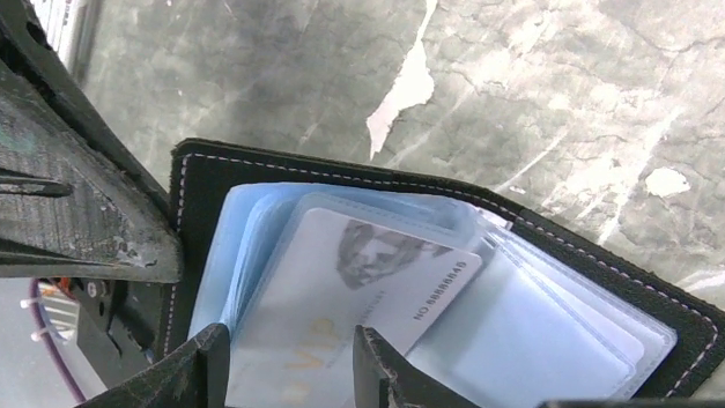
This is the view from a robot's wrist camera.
Question: What is the current distance between the fingertips and the card holder at pixel x=214, y=167?
Answer: About 2.2 in.

Question: What is the current distance between the fingertips and the silvery VIP credit card at pixel x=364, y=268?
Answer: About 1.2 in.

